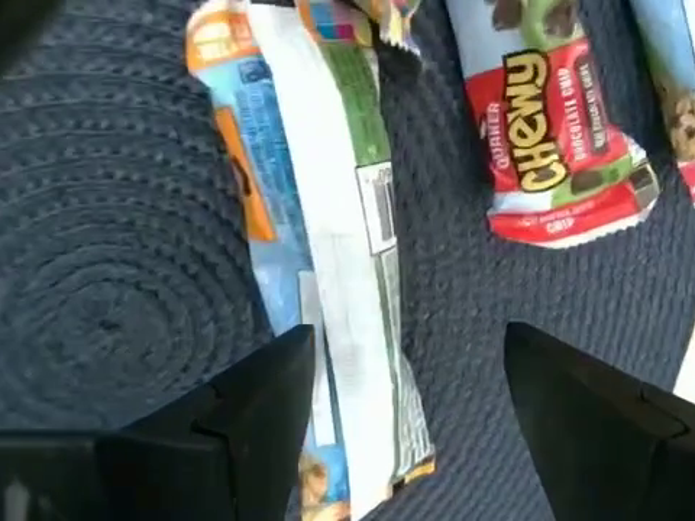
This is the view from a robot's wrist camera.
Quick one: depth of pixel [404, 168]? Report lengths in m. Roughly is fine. 0.12 m
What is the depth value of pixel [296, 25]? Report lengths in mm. 95 mm
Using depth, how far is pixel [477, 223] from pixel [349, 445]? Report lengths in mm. 71 mm
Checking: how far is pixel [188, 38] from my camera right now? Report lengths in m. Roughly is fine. 0.10 m
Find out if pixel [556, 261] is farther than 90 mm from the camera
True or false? True
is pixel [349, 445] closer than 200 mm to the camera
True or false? True
